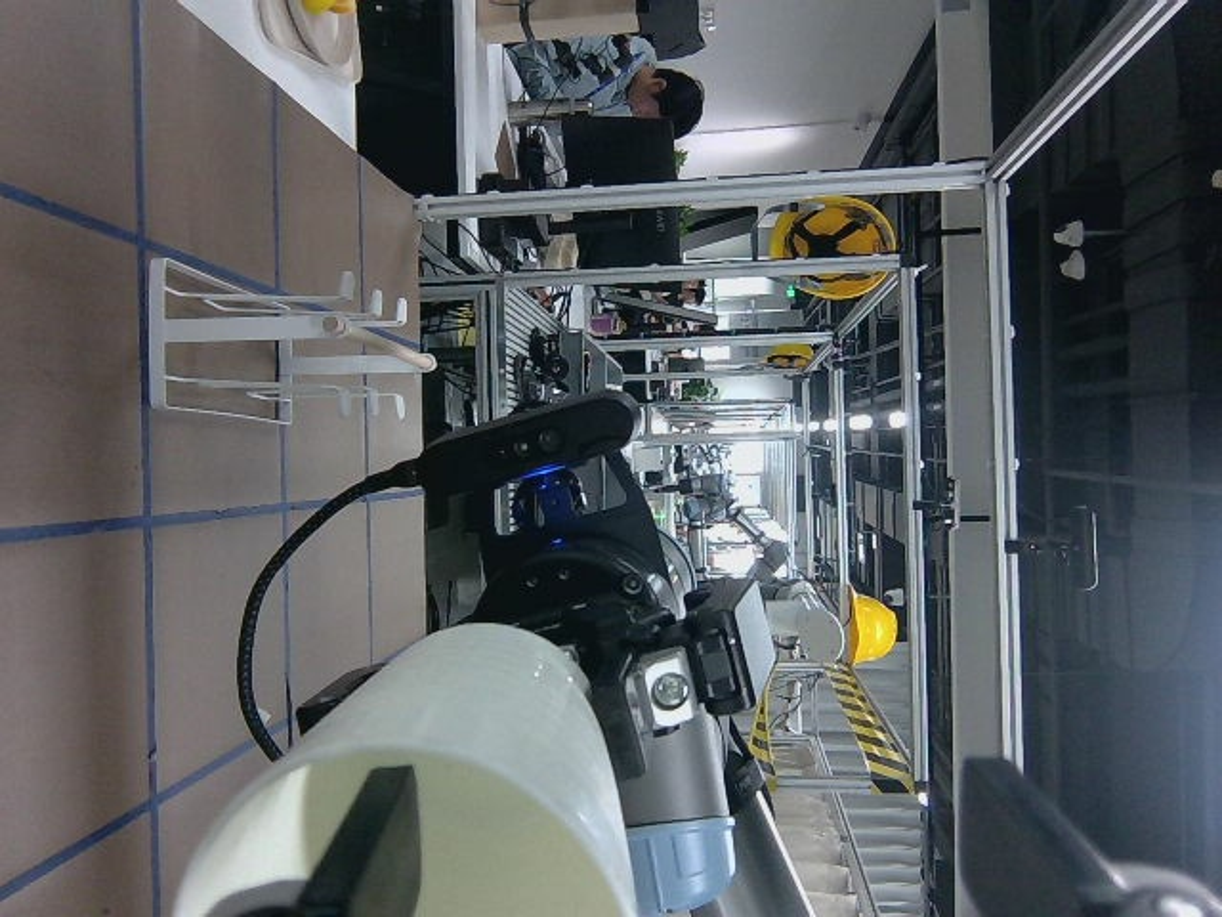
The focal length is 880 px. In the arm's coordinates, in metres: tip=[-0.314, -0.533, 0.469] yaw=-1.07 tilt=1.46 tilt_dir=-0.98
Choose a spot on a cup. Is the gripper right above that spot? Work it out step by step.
Cup: at (497, 765)
Spot straight below the gripper: (604, 776)
Offset right in the picture ~ -0.028 m
Offset up in the picture ~ 0.012 m
Picture right, in the arm's axes = (cos(yaw), sin(yaw)) = (cos(-1.07), sin(-1.07)) = (0.480, -0.877)
Picture up, in the arm's axes = (-sin(yaw), cos(yaw)) = (0.877, 0.480)
Move = offset right * picture right + offset up * picture up = -0.028 * (0.480, -0.877) + 0.012 * (0.877, 0.480) = (-0.003, 0.030) m
Target = tip + move = (-0.314, -0.533) + (-0.003, 0.030) = (-0.317, -0.503) m
Distance to move = sqrt((-0.003)**2 + 0.030**2) = 0.030 m
Lined up (within 0.02 m)? 0.030 >= 0.02, so no
